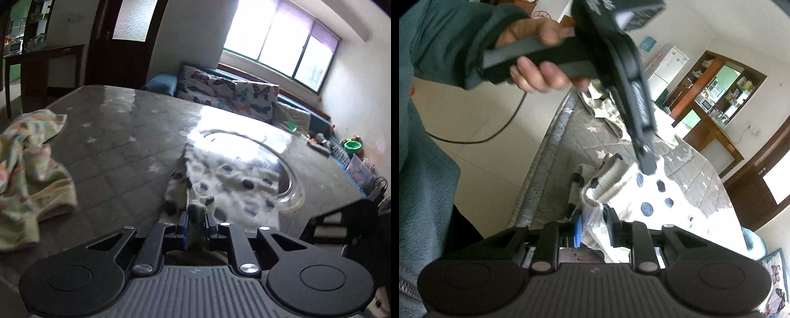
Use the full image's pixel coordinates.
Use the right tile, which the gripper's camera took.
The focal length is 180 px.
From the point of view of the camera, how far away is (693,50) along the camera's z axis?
3.393 m

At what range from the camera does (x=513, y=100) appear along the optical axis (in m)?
1.514

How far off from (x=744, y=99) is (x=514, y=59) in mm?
3619

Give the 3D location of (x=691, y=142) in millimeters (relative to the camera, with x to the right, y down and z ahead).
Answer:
(1698, -518, 2862)

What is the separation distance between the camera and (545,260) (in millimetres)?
61

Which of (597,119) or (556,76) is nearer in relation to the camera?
(556,76)

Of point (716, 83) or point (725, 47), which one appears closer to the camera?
point (725, 47)

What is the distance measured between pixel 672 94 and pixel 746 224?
3648mm

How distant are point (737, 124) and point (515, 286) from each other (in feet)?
10.261

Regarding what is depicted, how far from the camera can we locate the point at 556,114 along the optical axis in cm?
32.0

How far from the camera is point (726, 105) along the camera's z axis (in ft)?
8.510

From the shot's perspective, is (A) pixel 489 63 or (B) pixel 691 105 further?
(B) pixel 691 105

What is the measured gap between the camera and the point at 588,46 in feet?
0.414

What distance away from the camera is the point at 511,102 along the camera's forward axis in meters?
1.470

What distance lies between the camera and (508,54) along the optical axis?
139 mm

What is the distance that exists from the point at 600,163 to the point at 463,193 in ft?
2.886

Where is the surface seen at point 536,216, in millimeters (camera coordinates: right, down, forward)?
(-60, 46, 176)

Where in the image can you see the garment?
[658,202]
